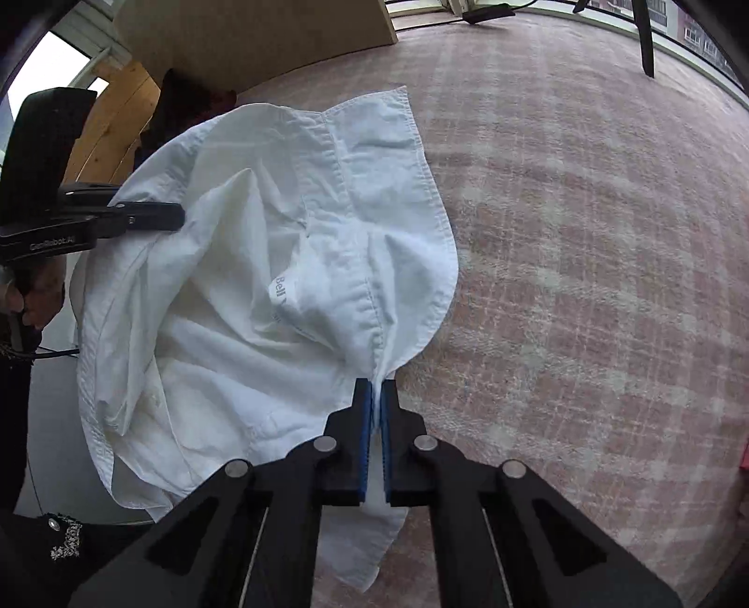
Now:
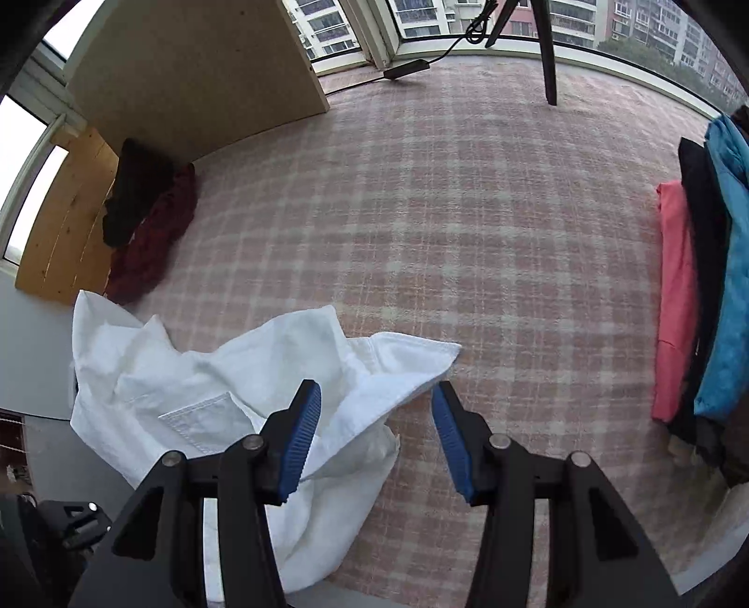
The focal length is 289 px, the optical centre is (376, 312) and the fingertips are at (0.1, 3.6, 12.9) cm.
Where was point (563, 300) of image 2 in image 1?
[687, 288]
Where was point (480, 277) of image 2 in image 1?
[591, 231]
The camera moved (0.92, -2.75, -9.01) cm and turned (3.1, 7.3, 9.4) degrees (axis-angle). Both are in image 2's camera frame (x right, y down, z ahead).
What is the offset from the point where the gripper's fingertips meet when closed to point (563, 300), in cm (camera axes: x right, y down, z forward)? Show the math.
Match in image 1: (687, 288)
Lens distortion: too large to triangulate
Depth by eye ≈ 20.7 cm
Right of the camera ≈ 15.8 cm
Down from the camera ≈ -1.0 cm
From the fingertips = (right, down, depth) − fingertips = (15.8, -1.0, 20.7) − (0.1, 3.6, 12.9) = (15.7, -4.6, 7.8) cm
Is that point where the fingertips would close? no
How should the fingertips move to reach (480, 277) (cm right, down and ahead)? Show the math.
Match in image 1: (591, 231)
Lens distortion: too large to triangulate
Depth by eye ≈ 23.5 cm
Right of the camera ≈ 9.0 cm
Down from the camera ≈ -3.0 cm
From the fingertips = (right, down, depth) − fingertips = (9.0, -3.0, 23.5) − (0.1, 3.6, 12.9) = (8.9, -6.6, 10.6) cm
Is that point where the fingertips would close? no
